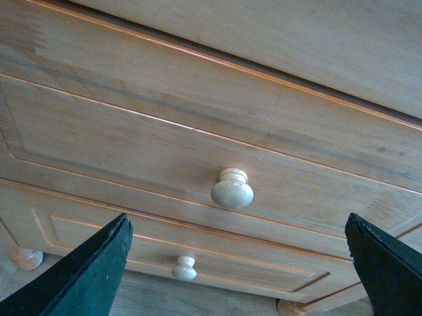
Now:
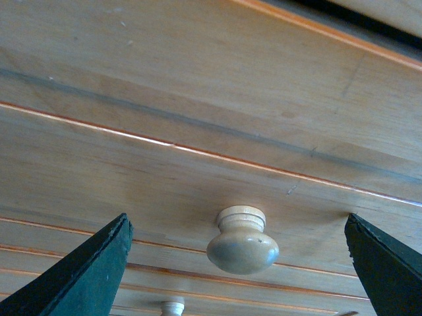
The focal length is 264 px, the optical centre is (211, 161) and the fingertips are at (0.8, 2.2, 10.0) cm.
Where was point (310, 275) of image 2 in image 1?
[285, 230]
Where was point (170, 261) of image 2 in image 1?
[187, 214]
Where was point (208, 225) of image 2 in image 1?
[213, 182]
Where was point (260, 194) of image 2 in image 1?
[243, 160]
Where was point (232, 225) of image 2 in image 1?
[226, 178]
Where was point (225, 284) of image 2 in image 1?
[226, 238]
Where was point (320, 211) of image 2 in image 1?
[280, 173]
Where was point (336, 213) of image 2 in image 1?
[290, 175]
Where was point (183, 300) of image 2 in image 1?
[194, 255]
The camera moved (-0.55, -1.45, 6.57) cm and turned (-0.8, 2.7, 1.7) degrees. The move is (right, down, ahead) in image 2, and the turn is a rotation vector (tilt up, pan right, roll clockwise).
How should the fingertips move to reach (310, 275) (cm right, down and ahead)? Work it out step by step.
Same point in image 1: (285, 230)
Lens distortion: small
Without the rotation = (285, 230) rotated by (0.8, -2.7, -1.7) degrees = (273, 223)
Shift in y = 223 - 275 = -52 px
Pixels from centre = 223 - 161 = 62 px
Depth = (focal length * move down - pixels from centre * move ahead) / shift = (264 * (-1.45) - 62 * 6.57) / (-52) = (-382.8 - 407.34) / (-52) = -790.14 / (-52) = 15.2 cm
Right of the camera ≈ 5.8 cm
Down from the camera ≈ 6.7 cm
From the fingertips = (right, down, depth) - fingertips = (5.8, 6.7, 15.2) - (0.8, 2.2, 10.0) = (5.0, 4.5, 5.2) cm
Is that point where the fingertips would close? no
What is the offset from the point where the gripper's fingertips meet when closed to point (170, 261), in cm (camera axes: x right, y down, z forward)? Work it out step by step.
Same point in image 1: (187, 214)
Lens distortion: small
Without the rotation = (187, 214) rotated by (0.8, -2.7, -1.7) degrees = (176, 211)
Shift in y = 211 - 261 = -50 px
Pixels from centre = 211 - 161 = 50 px
Depth = (focal length * move down - pixels from centre * move ahead) / shift = (264 * (-1.45) - 50 * 6.57) / (-50) = (-382.8 - 328.5) / (-50) = -711.3 / (-50) = 14.2 cm
Right of the camera = (x - centre x) * depth / focal length = (170 - 211) * 14.2 / 264 = -2.2 cm
Down from the camera = (y - centre y) * depth / focal length = (261 - 161) * 14.2 / 264 = 5.4 cm
From the fingertips = (right, down, depth) - fingertips = (-2.2, 5.4, 14.2) - (0.8, 2.2, 10.0) = (-3.0, 3.2, 4.2) cm
Is that point where the fingertips would close? no
